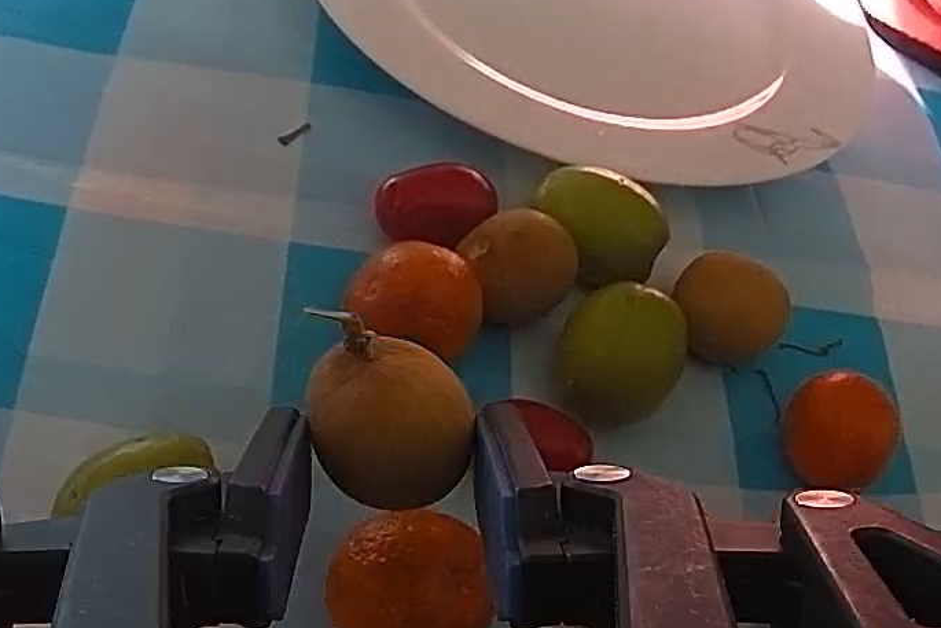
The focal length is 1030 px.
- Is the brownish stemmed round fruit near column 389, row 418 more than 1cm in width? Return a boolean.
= True
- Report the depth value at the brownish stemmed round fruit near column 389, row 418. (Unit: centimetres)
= 14.7
